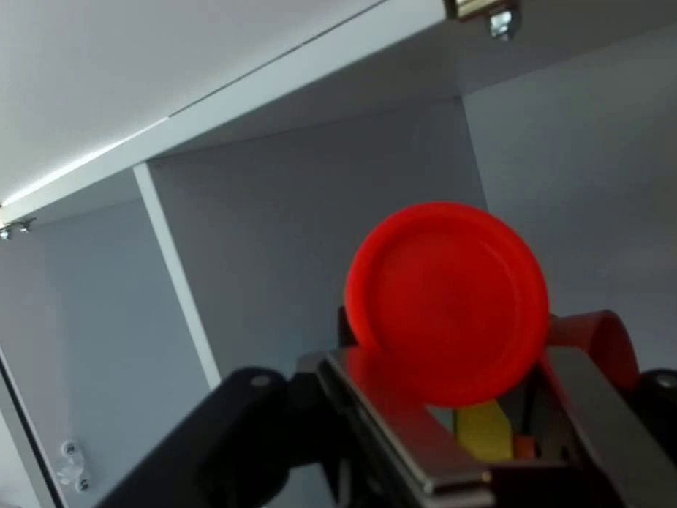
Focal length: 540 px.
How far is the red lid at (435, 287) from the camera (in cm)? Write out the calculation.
Actual size: about 4.7 cm
Opposite edges: (373, 231), (528, 370)
Size in the image = sqrt((528 - 373)^2 + (370 - 231)^2) = 208 px
Distance = focal length * actual size / size in the image = 540 * 4.7 / 208 = 12.2 cm
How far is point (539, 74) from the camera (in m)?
0.36
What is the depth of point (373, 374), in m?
0.11
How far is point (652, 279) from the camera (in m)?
0.35
